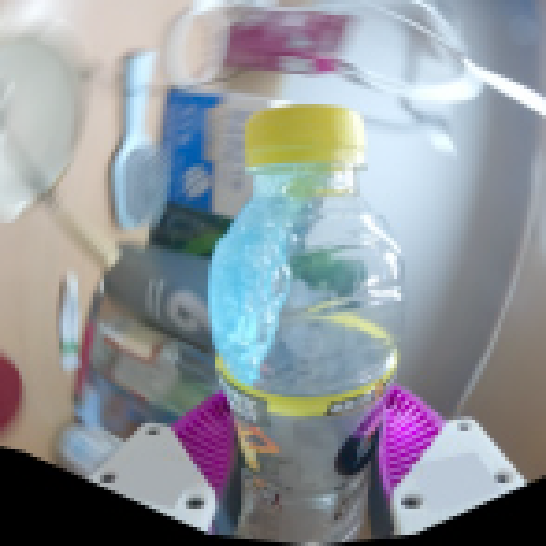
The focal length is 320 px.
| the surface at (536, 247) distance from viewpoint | 365mm. |
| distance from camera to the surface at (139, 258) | 301mm. |
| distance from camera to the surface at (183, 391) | 330mm. |
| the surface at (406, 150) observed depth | 480mm. |
